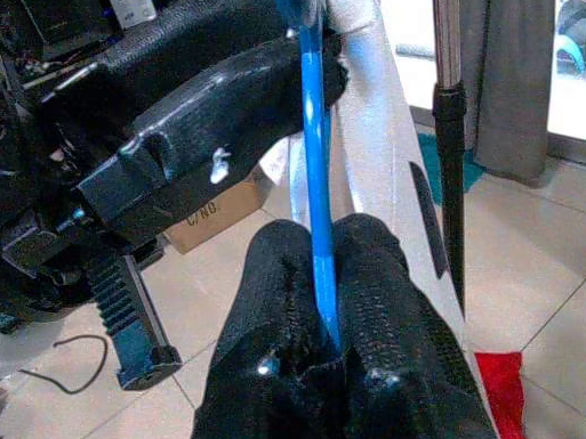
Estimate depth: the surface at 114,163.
4.2in

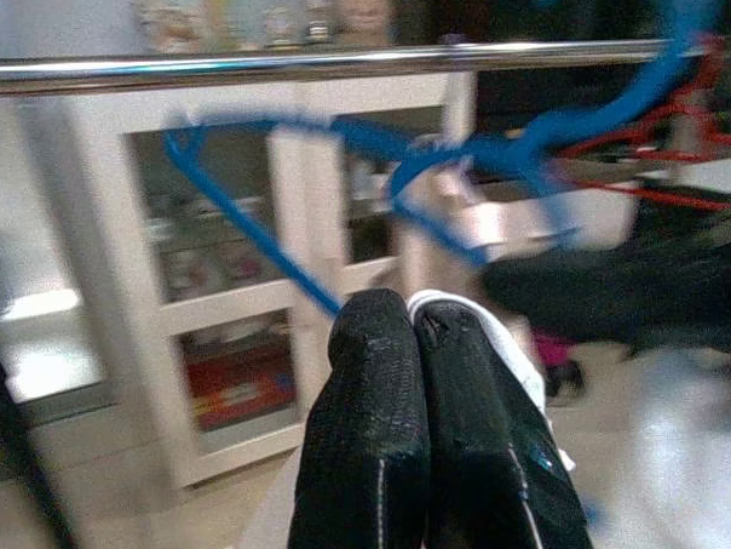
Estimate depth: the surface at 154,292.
34.0in

